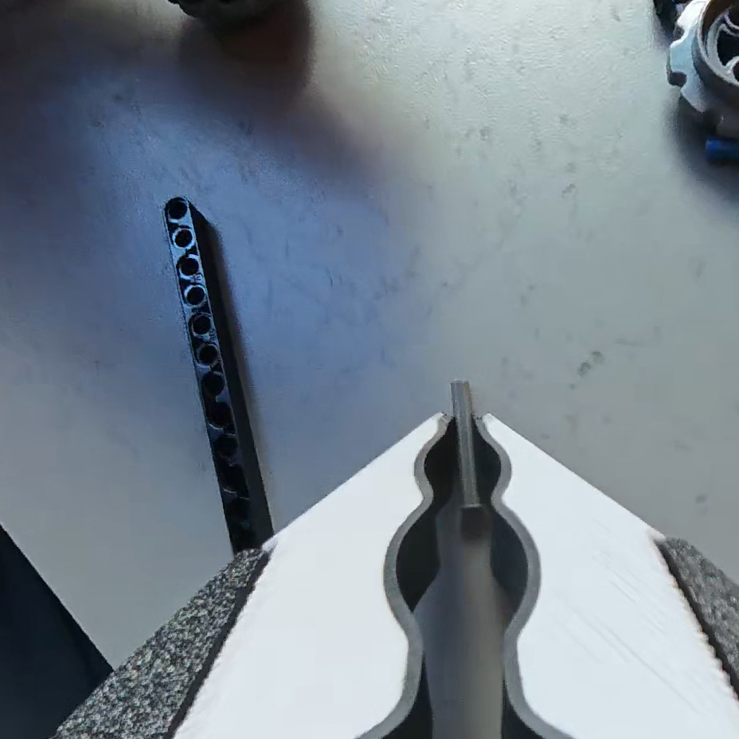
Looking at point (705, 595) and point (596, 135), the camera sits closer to point (705, 595).
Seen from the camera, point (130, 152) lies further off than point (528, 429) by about six centimetres.
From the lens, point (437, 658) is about fourteen centimetres away.
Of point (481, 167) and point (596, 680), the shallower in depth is point (596, 680).
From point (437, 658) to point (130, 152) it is sixteen centimetres.
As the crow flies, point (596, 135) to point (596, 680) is fourteen centimetres.
